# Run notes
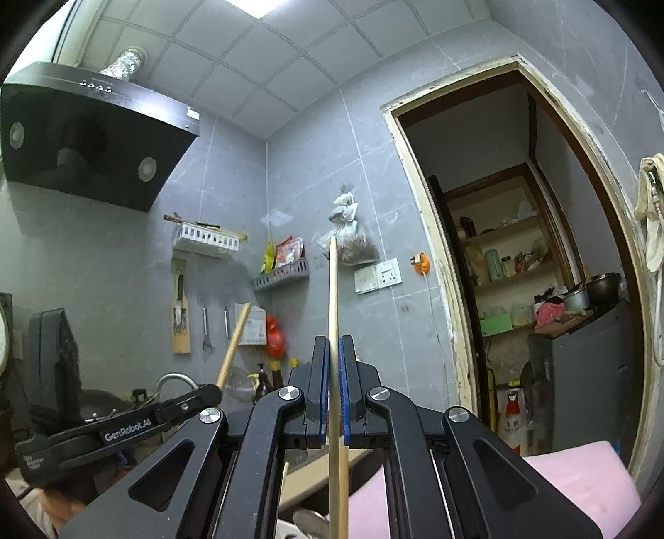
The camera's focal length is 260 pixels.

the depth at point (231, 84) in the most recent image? Around 990 mm.
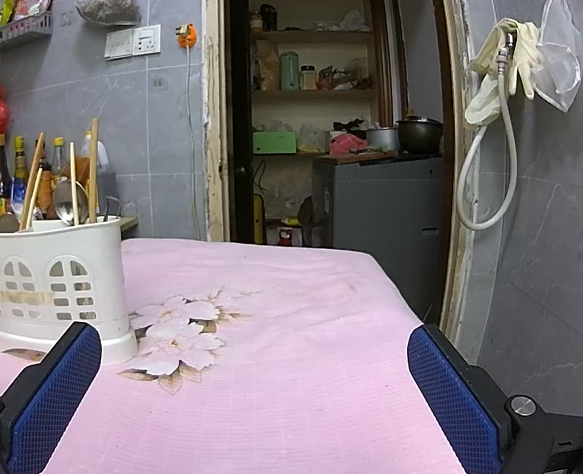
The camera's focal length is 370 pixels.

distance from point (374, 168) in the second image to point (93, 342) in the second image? I'd say 1306 mm.
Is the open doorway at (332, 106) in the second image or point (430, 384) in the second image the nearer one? The closer one is point (430, 384) in the second image.
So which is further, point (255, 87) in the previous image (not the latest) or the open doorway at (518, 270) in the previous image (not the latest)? The open doorway at (518, 270) in the previous image (not the latest), it's more distant.
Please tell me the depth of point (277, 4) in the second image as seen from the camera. Looks like 2042 mm.
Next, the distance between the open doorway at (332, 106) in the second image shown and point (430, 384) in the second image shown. About 2277 mm, straight-line.
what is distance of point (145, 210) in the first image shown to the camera Its depth is about 755 mm.
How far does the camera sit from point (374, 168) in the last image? I'd estimate 1319 mm.
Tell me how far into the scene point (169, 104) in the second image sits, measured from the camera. I'd say 916 mm.
